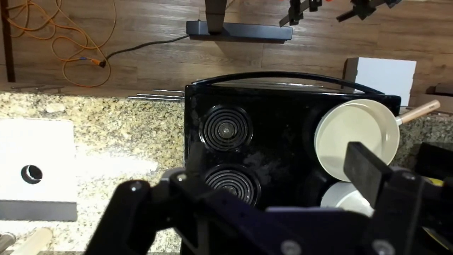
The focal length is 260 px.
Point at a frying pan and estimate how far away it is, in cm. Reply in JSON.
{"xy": [361, 121], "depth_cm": 89.6}
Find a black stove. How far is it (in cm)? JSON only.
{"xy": [253, 122], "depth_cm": 88.7}
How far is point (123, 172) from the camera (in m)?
0.945
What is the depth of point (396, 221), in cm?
8.2
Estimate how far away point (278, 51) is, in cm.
164.4
